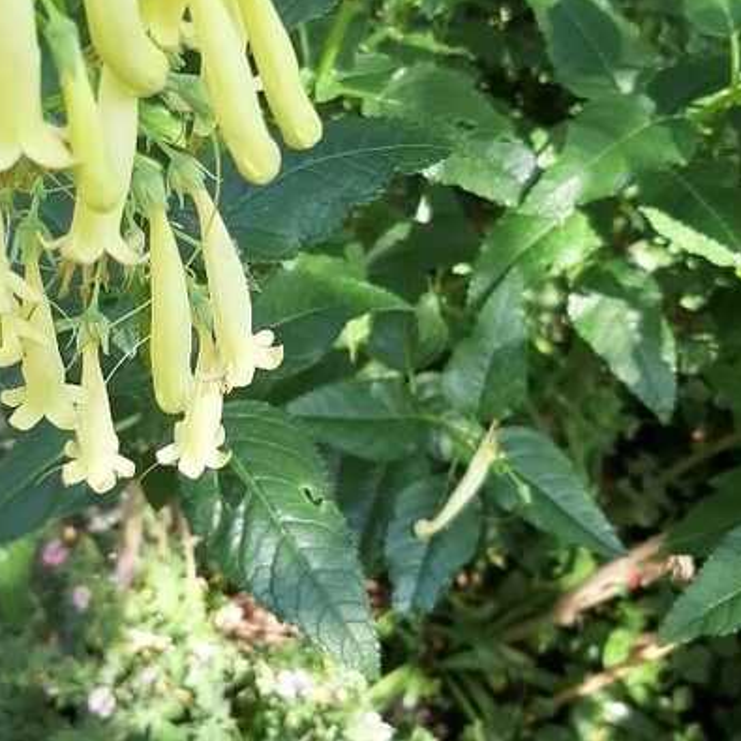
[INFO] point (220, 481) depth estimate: 32.5 centimetres.
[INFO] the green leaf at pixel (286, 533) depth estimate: 31.5 centimetres.
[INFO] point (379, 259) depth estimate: 42.9 centimetres.
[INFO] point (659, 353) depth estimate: 39.6 centimetres.
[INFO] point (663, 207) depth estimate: 38.0 centimetres.
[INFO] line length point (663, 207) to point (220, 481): 10.9 centimetres.
